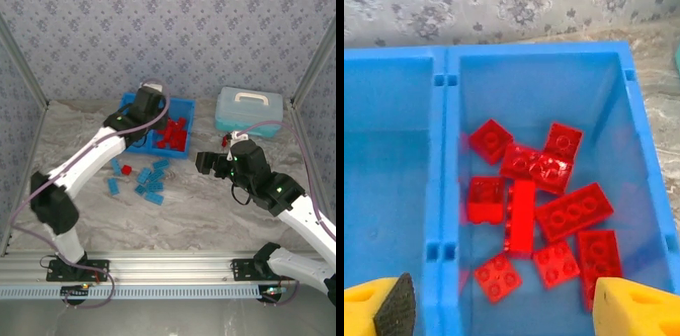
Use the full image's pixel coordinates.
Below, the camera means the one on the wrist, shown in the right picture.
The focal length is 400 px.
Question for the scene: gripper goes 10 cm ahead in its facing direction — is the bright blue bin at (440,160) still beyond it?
yes
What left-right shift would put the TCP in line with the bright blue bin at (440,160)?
left by 4.2 cm
